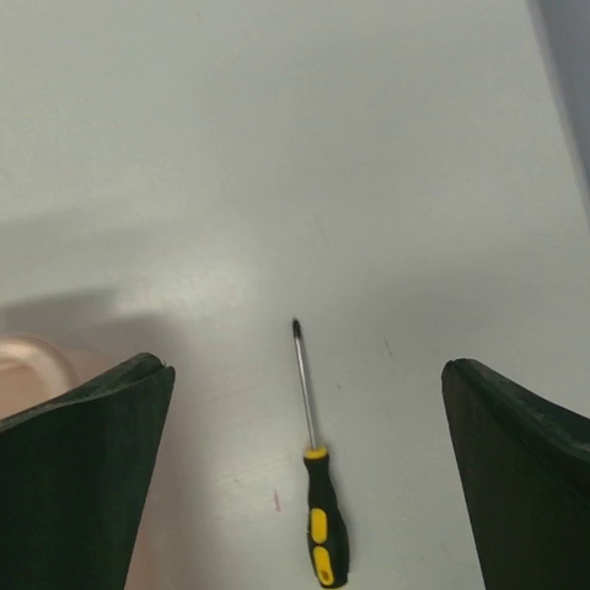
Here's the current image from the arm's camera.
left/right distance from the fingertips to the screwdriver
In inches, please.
right 0.5 in
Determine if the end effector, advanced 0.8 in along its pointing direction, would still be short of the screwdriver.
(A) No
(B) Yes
B
